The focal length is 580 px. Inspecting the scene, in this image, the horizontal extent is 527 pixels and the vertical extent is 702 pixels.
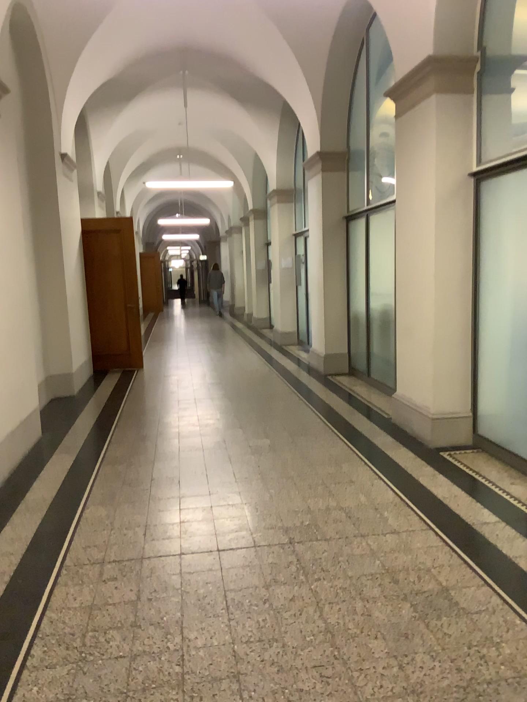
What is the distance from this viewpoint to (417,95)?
472 centimetres

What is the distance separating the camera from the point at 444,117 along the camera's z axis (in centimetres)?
453

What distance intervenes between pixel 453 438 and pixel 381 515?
4.98ft

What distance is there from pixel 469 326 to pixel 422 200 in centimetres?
111

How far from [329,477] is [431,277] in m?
1.83

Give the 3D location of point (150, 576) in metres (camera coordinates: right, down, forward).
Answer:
(-0.56, 1.12, 2.88)

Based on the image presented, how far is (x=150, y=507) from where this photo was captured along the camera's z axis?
3693 mm

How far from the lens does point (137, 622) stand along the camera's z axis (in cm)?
250

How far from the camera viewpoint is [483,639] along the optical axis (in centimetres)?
231

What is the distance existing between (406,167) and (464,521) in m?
3.02

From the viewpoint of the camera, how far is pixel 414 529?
328cm

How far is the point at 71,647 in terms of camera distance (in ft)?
7.73

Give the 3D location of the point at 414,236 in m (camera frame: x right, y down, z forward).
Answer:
(1.26, -0.95, 4.93)

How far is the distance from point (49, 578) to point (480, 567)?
2110 millimetres

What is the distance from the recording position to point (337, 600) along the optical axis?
8.54 ft

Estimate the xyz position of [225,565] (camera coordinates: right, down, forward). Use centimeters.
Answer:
(-20, 109, 295)

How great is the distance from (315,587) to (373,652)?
51cm

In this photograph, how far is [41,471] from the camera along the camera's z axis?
4.39 metres

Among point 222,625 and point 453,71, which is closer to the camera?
point 222,625
